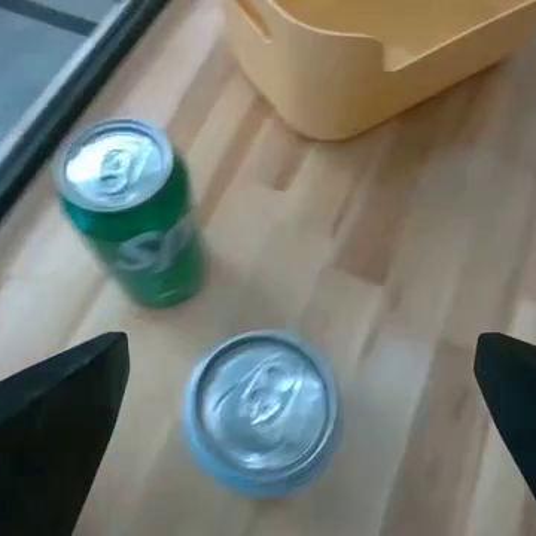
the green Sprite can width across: 57 mm
